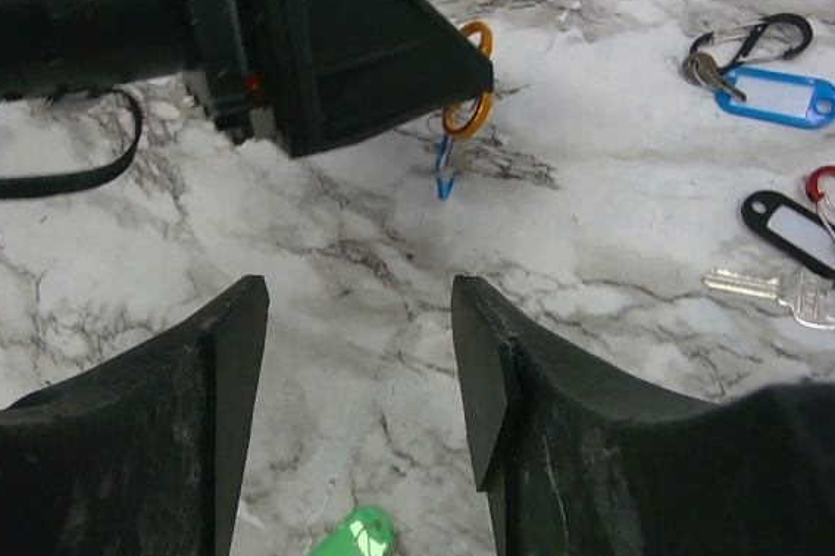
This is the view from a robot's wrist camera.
- After mirroring the image left-to-right, which would appear higher, the red clip at (812, 187) or the green-tagged key at (363, 537)?
- the red clip
- In the camera image, which one lacks the other on its left side: the red clip at (812, 187) or the green-tagged key at (363, 537)?
- the green-tagged key
- In a horizontally flipped copy of this image, which side of the green-tagged key at (363, 537) would the red clip at (812, 187) be on, left or right?
- left
- If you crop this photo from the bottom edge upward, is the red clip at (812, 187) the last of the two to be cut away, compared with the green-tagged key at (363, 537)?
- yes
